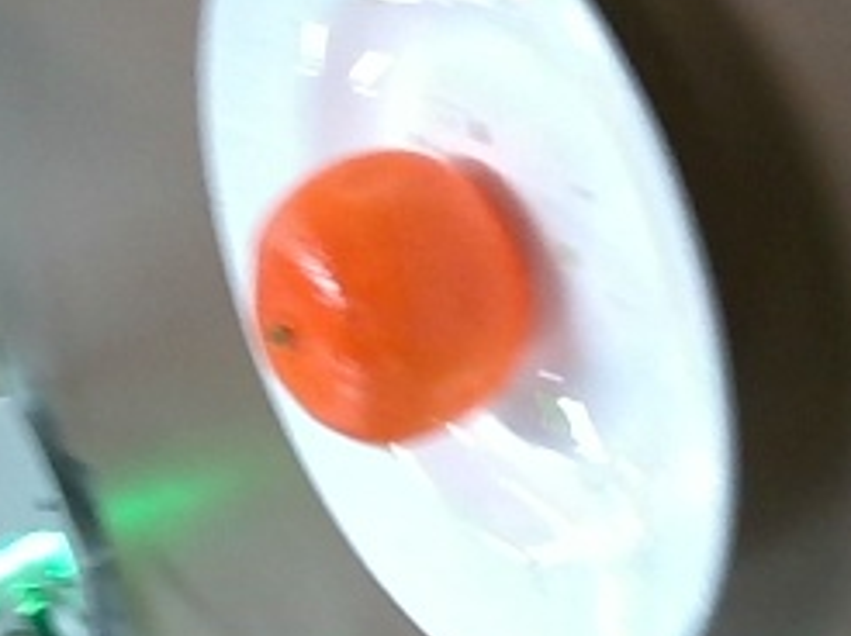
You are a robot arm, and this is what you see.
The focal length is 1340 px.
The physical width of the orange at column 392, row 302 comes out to 6.7cm.
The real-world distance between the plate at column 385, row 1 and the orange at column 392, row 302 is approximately 7.9cm.
